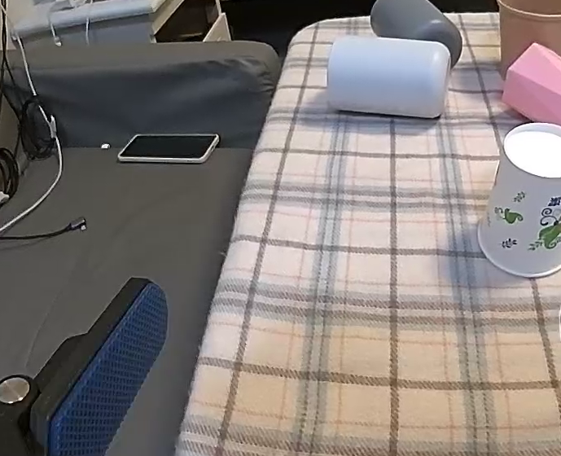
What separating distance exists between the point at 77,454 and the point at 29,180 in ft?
2.80

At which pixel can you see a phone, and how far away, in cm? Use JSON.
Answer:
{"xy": [168, 147], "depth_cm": 79.1}

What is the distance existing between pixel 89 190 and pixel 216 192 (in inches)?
8.72

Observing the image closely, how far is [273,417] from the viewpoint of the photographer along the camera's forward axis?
272 mm

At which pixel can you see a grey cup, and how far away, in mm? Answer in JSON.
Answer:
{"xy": [416, 17], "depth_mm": 450}

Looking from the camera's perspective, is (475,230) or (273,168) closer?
(475,230)

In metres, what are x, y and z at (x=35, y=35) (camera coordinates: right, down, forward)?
(-0.567, -0.398, 0.970)

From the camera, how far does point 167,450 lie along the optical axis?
46.3 cm

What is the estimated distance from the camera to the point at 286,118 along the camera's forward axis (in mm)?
468

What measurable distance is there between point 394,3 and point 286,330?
14.15 inches

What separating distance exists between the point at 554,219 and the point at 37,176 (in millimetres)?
816

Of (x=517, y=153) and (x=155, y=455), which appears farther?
(x=155, y=455)

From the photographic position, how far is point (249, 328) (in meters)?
0.32

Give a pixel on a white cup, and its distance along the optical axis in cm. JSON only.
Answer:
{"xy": [387, 78], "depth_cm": 40.2}

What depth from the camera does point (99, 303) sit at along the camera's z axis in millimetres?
608

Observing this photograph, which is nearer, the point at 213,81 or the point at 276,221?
the point at 276,221

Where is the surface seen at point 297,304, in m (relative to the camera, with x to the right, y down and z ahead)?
(0.010, 0.050, 0.322)

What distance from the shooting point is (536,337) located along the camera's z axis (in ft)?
0.88

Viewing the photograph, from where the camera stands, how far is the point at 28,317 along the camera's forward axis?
0.61 m

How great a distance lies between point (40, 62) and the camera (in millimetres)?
792

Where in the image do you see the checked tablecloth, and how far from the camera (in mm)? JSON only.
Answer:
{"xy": [382, 321], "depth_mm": 302}

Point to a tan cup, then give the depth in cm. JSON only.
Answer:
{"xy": [538, 24], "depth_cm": 37.4}
